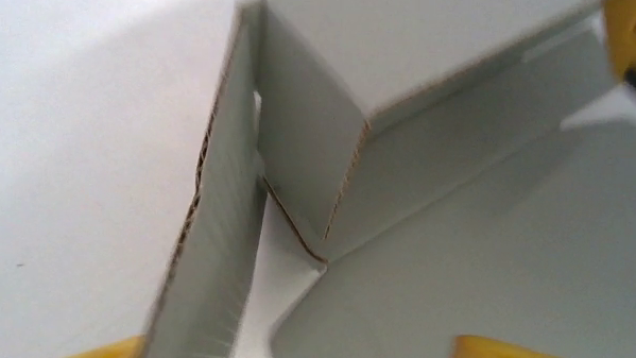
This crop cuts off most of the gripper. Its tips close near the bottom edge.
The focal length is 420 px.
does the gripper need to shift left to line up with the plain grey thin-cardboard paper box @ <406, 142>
No
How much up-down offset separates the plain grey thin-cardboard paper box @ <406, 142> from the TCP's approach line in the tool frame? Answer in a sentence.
That's 0.5 inches up, gripper frame.
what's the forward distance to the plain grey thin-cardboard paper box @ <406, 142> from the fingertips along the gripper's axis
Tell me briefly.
The plain grey thin-cardboard paper box @ <406, 142>: 4.5 inches.
